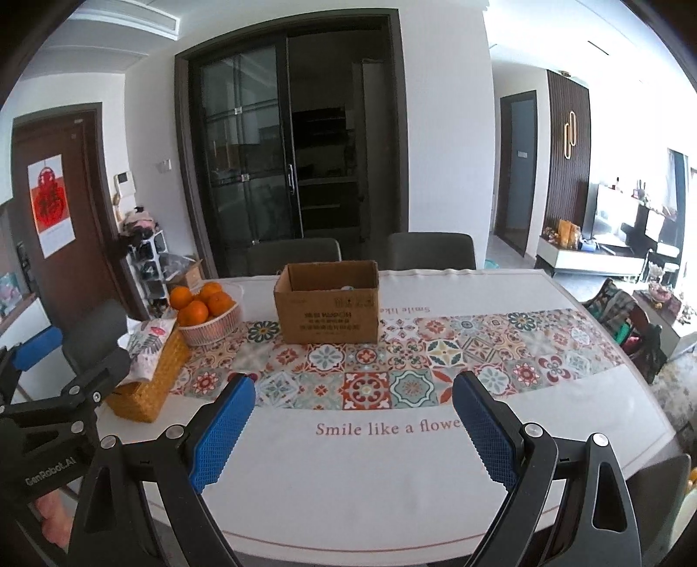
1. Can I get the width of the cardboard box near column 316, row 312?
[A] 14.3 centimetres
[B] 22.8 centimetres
B
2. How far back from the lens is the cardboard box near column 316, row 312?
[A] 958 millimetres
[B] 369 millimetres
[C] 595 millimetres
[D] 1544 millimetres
C
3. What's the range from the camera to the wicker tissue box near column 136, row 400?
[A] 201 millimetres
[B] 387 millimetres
B
